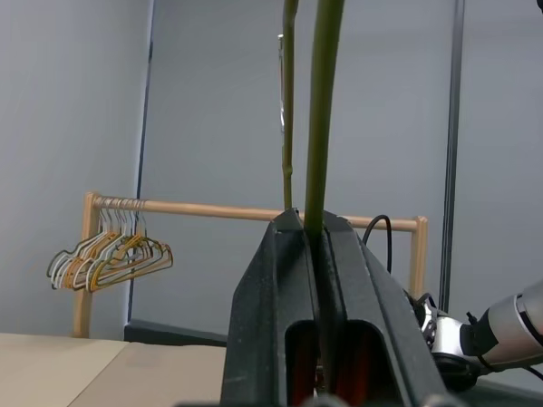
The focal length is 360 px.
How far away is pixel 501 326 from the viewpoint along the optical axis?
377 mm

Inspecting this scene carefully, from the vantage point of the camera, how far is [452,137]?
4.405 feet

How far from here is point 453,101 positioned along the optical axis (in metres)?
1.350

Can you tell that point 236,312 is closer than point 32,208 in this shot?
Yes

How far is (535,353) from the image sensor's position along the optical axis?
357 mm

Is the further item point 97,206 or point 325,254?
point 97,206

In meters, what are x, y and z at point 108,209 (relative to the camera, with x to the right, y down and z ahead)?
(-0.367, 0.014, 0.800)

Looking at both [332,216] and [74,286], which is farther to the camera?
[74,286]

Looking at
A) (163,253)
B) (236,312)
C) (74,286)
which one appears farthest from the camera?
(163,253)

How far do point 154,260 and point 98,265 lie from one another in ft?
0.571

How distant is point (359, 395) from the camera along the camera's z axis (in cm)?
6.4

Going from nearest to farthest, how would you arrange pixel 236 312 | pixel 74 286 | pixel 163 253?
pixel 236 312, pixel 74 286, pixel 163 253

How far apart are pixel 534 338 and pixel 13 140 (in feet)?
3.507

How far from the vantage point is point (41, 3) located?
93.2 centimetres

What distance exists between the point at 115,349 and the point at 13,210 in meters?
0.442

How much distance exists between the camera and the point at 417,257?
0.726 meters

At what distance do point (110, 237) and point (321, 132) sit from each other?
0.811m

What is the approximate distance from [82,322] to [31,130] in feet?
1.706

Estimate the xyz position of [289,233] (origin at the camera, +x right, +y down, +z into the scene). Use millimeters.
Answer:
(4, 6, 78)

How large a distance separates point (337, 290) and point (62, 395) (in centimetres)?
63.6

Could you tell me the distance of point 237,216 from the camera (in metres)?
0.811

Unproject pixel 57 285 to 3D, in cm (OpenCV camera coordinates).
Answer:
(-40.3, 15.6, 66.8)

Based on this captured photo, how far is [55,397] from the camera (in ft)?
1.736
